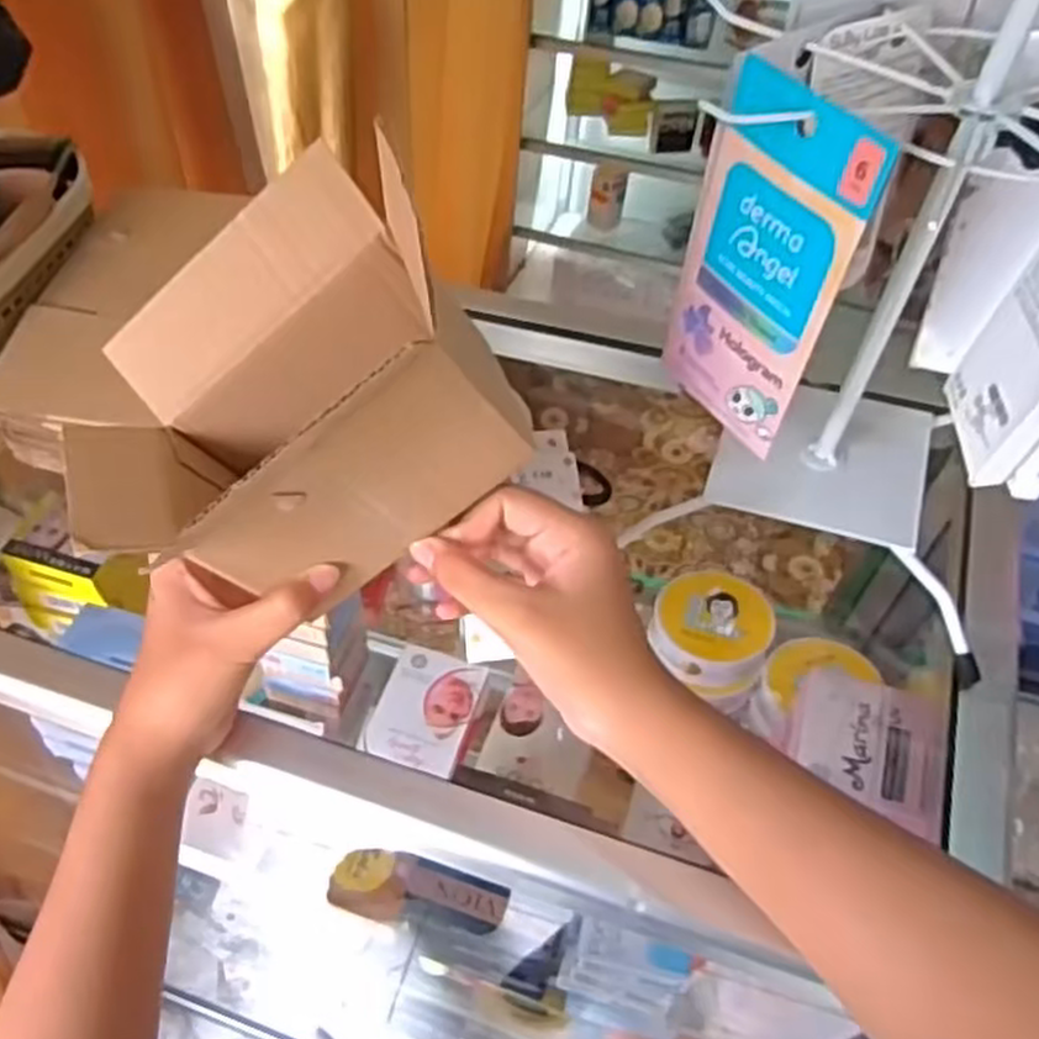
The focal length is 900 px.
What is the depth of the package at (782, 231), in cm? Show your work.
Edge pixels: (837, 103), (728, 434)
True span ≈ 14.5 cm
Span in pixels = √((837 - 728)² + (434 - 103)²) = 348 px
Distance = focal length × true span / span in pixels = 900 × 14.5 / 348 = 37.5 cm
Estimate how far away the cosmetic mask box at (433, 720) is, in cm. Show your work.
Edge pixels: (444, 654), (405, 766)
True span ≈ 8.9 cm
Span in pixels = √((444 - 405)² + (766 - 654)²) = 119 px
Distance = focal length × true span / span in pixels = 900 × 8.9 / 119 = 67.3 cm
